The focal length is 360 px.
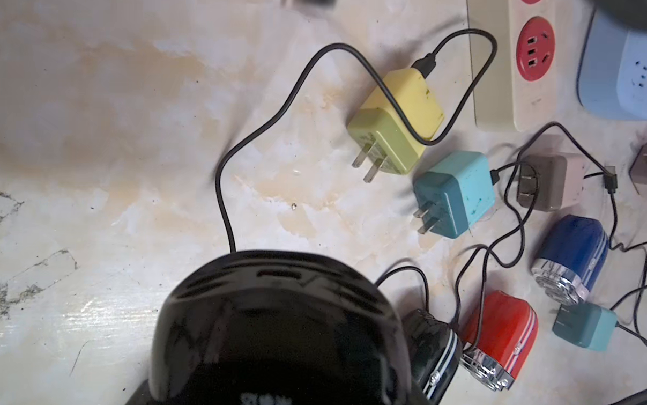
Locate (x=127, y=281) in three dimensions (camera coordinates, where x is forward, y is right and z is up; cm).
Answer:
(16.7, -9.9, -3.7)

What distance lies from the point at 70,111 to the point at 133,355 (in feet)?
0.39

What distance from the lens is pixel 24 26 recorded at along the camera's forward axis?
128 millimetres

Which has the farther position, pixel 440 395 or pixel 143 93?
pixel 440 395

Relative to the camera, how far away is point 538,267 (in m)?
0.35

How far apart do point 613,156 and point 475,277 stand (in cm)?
20.5

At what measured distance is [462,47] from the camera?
267 millimetres

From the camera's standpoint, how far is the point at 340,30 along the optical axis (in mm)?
211

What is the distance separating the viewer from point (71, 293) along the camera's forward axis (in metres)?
0.15

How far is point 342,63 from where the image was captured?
0.22m

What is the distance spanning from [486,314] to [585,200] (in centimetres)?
16.3

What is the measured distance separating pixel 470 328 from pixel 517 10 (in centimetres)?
22.1

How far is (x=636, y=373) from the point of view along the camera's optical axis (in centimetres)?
54.8

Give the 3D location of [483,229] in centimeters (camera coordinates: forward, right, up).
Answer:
(31.5, 12.5, -2.1)

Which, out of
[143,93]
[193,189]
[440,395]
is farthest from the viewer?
[440,395]

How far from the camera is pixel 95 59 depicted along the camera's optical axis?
14.4cm
